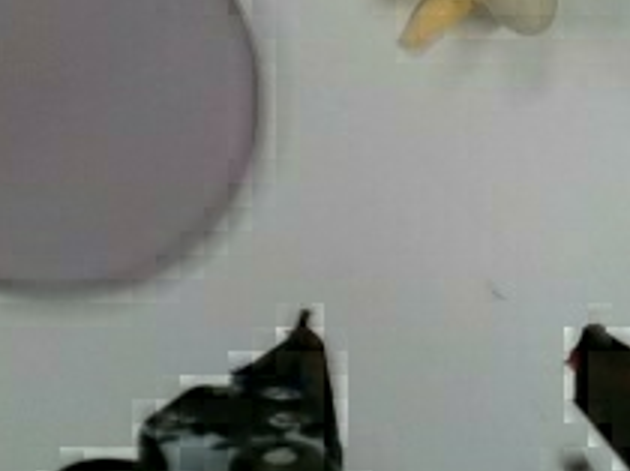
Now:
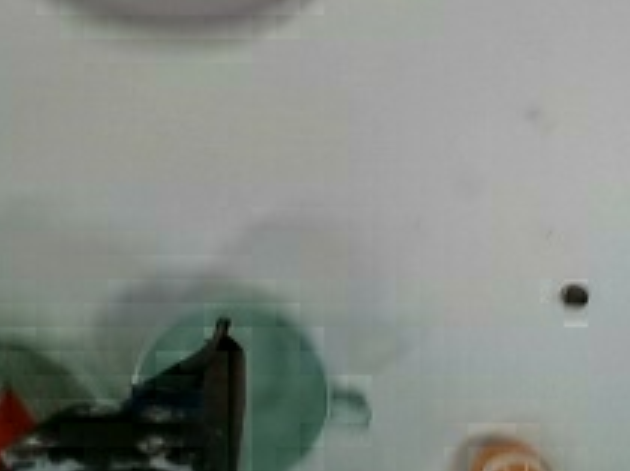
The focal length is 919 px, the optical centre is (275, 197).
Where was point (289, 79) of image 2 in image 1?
out of view
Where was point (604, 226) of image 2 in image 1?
out of view
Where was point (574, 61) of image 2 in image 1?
out of view
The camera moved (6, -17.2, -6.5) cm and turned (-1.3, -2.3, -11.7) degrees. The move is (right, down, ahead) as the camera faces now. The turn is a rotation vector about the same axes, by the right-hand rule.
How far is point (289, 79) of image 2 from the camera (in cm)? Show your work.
In image 1: out of view, so can't triangulate
Depth by eye ≈ 62.4 cm
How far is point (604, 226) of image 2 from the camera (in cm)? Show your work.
In image 1: out of view, so can't triangulate
Depth by eye ≈ 62.2 cm
